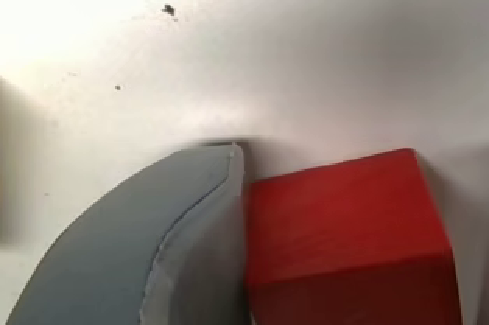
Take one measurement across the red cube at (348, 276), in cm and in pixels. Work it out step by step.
Real size ≈ 3.8 cm
Edges: (250, 298), (452, 255)
Size in the image = √((452 − 250)² + (298 − 255)²) = 207 px
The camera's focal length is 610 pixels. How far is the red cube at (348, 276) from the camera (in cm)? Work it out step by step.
Depth = focal length × real size ÷ size in the image = 610 × 3.8 ÷ 207 = 11.2 cm
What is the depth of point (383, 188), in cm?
12.9
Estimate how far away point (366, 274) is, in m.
0.113
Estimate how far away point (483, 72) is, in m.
0.131
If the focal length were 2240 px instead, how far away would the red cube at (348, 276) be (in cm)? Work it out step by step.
Depth = focal length × real size ÷ size in the image = 2240 × 3.8 ÷ 207 = 41.1 cm
